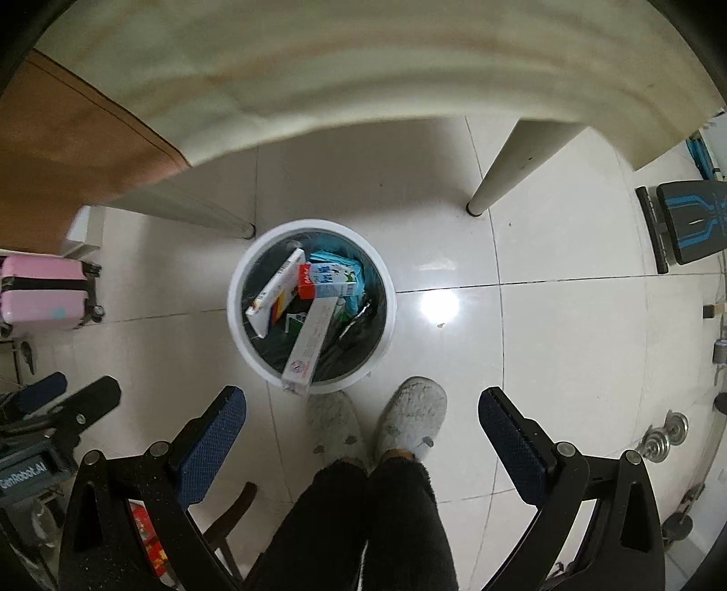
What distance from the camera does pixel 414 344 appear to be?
617 mm

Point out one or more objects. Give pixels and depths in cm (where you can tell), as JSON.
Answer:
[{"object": "red-and-white milk carton", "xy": [327, 281], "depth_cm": 41.0}, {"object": "long white box", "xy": [311, 343], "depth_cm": 37.3}, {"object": "black-and-blue bench", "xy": [690, 227]}, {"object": "flat white box", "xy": [275, 293], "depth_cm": 41.1}]

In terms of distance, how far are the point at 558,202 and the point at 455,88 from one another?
0.63 metres

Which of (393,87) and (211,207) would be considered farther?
(211,207)

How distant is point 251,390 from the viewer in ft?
2.17

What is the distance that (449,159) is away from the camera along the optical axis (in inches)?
23.18

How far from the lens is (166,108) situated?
11.7cm

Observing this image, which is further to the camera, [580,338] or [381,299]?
[580,338]

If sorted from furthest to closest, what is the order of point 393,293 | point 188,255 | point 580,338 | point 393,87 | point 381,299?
point 188,255 → point 580,338 → point 381,299 → point 393,293 → point 393,87

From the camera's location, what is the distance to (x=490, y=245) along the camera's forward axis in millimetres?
589

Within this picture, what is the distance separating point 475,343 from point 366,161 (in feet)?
1.66

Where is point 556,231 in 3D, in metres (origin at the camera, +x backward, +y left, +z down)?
(-0.565, -0.498, -0.197)

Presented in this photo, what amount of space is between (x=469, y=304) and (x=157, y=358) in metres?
0.91

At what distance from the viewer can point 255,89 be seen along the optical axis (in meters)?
0.13

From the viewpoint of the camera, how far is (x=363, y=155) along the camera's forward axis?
61.4 cm

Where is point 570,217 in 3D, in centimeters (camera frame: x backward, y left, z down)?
(-55.7, -55.7, -24.2)

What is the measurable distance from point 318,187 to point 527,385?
71.2cm

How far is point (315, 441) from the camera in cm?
58.9
